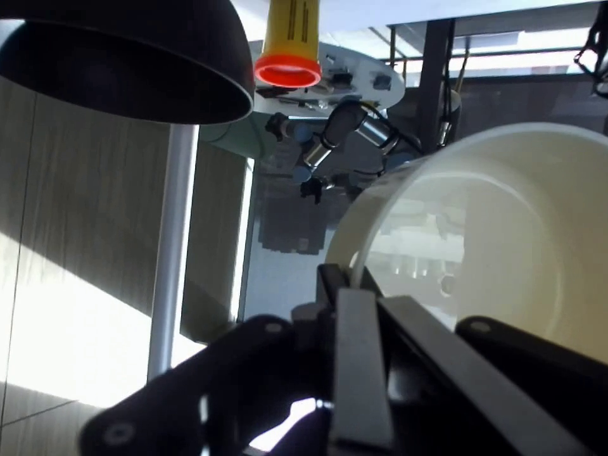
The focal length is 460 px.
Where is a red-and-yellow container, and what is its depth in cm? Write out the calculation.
Pixel: (287, 68)
Edge pixels: (263, 44), (318, 44)
Size in the image = 318 − 263 = 55 px
Actual size ≈ 4.1 cm
Depth = focal length × actual size / size in the image = 460 × 4.1 / 55 = 34.3 cm
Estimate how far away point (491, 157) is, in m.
0.18
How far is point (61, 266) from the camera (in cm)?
237.3
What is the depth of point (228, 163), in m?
3.75
